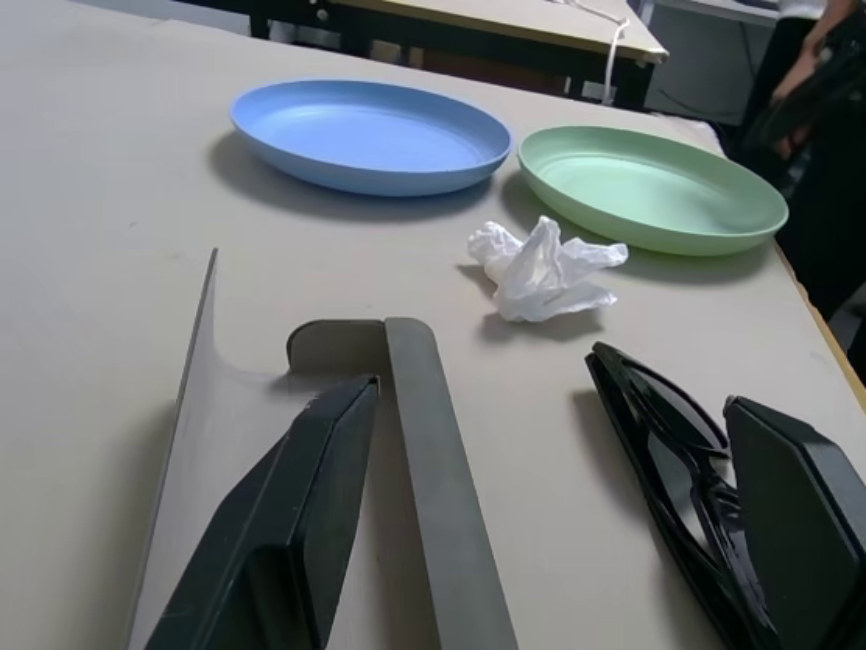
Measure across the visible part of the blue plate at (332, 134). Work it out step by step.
True size: about 18.3 cm
Endpoints: (236, 125), (508, 152)
Size in pixels = sqrt((508 - 236)^2 + (152 - 125)^2) = 273 px
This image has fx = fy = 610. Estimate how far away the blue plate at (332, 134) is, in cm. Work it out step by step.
Depth = focal length * true size / size in pixels = 610 * 18.3 / 273 = 40.9 cm
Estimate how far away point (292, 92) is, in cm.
45.7
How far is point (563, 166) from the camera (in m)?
0.48
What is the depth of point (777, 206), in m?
0.43
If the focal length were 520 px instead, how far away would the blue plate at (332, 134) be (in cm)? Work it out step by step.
Depth = focal length * true size / size in pixels = 520 * 18.3 / 273 = 34.9 cm
